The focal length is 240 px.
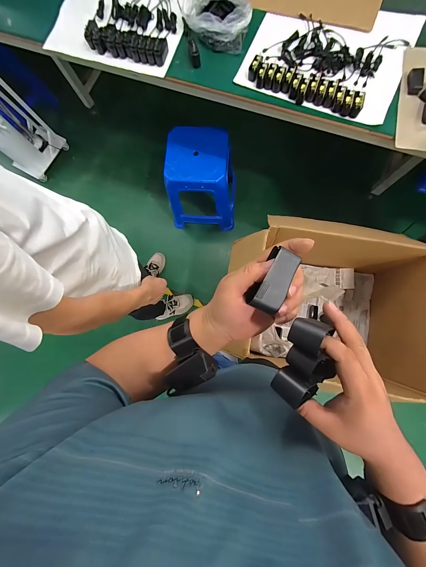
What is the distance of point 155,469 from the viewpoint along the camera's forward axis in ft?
0.62

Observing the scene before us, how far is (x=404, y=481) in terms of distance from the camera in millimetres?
241

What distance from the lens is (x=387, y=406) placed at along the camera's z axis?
0.24 meters

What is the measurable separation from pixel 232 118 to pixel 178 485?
2042 mm

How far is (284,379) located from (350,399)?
7.2 centimetres

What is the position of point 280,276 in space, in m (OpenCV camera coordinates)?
(0.073, -0.007, 0.254)

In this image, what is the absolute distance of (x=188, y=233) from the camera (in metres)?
1.53

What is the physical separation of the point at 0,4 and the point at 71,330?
1.54 m

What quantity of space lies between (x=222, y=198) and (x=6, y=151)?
54.26 inches

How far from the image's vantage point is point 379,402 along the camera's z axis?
9.45 inches

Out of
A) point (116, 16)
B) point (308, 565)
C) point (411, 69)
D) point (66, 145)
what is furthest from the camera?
point (66, 145)

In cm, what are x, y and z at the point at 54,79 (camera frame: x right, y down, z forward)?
(-100.3, -129.0, 149.0)

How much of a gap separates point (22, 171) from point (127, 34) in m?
1.27

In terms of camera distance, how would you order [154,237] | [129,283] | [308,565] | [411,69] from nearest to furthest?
1. [308,565]
2. [129,283]
3. [411,69]
4. [154,237]

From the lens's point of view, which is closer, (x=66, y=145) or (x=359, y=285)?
(x=359, y=285)

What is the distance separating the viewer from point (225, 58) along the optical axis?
0.85 meters

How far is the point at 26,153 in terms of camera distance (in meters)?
1.52

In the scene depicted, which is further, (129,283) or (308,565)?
(129,283)

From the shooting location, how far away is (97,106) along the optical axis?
1.74m

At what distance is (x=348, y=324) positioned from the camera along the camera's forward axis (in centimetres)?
26.1

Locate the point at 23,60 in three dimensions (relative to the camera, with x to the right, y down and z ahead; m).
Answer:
(-1.069, -1.258, 1.327)

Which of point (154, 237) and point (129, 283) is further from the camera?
point (154, 237)

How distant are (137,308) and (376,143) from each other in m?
0.88
